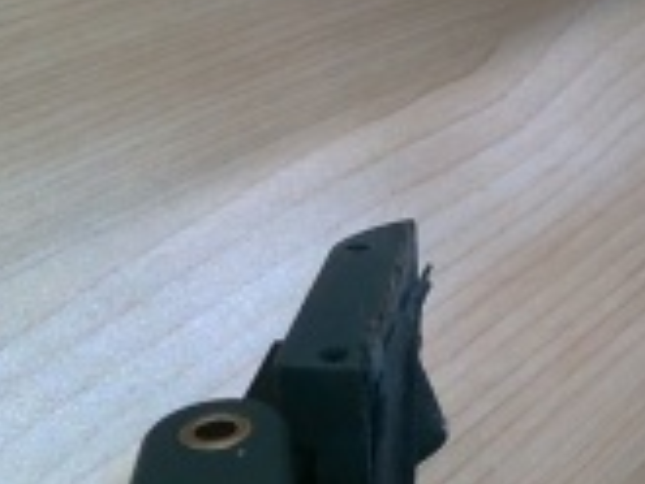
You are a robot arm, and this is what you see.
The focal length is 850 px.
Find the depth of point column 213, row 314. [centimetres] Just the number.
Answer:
17.3
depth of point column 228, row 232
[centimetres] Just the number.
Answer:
18.0
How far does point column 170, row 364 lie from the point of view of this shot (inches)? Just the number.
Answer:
6.6
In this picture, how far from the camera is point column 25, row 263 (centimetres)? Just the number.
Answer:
17.0
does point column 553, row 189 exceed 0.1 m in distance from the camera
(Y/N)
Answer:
Y
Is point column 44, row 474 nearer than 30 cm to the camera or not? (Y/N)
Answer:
Y
